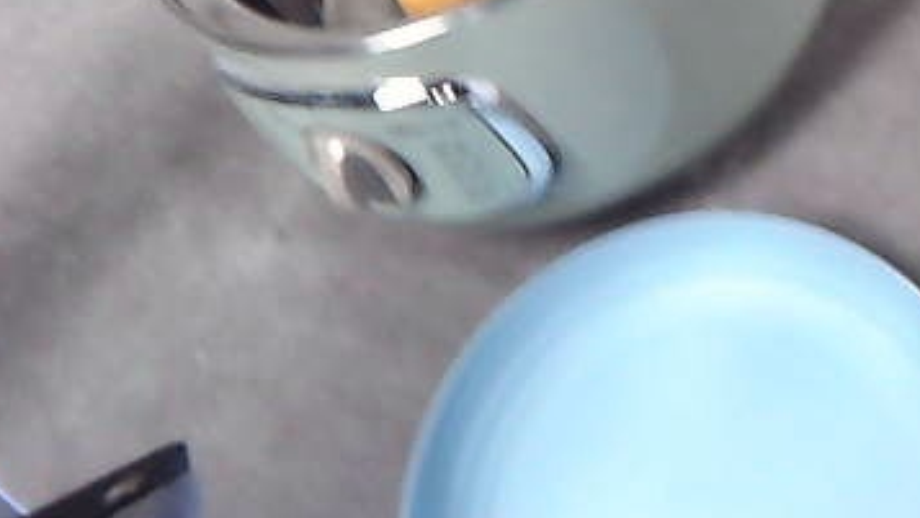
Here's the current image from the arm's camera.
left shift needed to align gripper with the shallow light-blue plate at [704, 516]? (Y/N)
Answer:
N
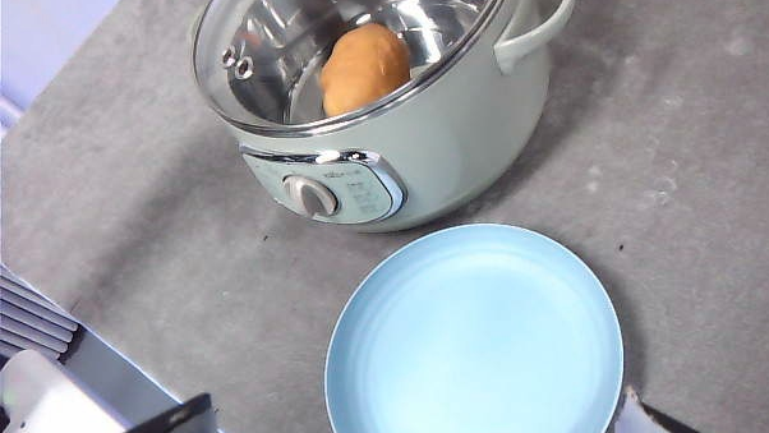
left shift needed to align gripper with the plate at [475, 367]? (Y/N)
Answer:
N
